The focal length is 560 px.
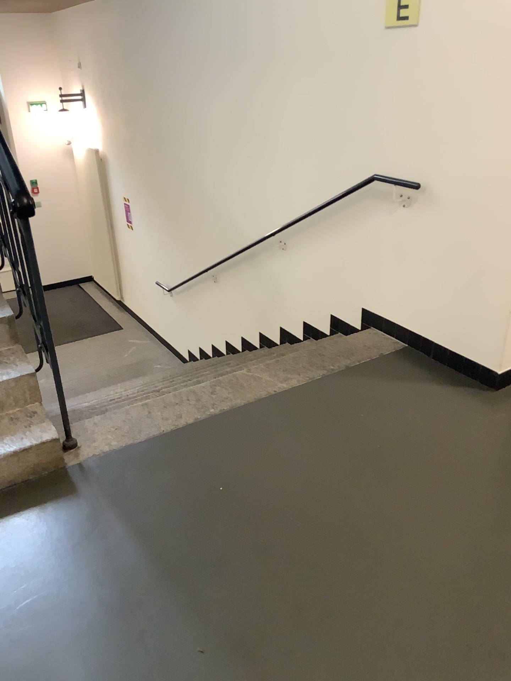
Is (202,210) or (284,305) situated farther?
(202,210)

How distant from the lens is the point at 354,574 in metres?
1.77

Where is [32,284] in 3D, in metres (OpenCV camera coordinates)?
(-1.02, -0.22, 2.59)

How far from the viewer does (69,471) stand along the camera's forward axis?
2.26 m

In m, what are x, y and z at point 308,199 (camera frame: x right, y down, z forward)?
(0.35, -0.85, 3.60)

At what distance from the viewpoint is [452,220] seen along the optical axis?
8.82ft

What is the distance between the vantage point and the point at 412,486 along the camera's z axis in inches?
83.9

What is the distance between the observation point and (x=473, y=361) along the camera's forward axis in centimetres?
282

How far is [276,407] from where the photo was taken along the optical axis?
105 inches

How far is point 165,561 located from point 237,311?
10.3 feet

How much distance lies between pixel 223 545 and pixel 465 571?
2.56 ft

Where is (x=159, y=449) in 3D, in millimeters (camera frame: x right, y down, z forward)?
(-400, 492, 2383)

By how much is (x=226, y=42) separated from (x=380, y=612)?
148 inches

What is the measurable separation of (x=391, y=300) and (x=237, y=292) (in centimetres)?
180

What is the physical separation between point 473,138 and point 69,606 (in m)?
2.38

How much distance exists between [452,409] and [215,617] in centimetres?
147

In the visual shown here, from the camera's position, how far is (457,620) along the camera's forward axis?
5.34 feet

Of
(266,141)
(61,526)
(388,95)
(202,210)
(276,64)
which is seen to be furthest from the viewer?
(202,210)

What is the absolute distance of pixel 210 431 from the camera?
2.50 m

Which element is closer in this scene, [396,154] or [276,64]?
[396,154]

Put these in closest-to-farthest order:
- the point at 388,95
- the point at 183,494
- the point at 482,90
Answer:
the point at 183,494 < the point at 482,90 < the point at 388,95

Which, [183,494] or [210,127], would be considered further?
[210,127]

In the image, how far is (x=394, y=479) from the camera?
2.18m
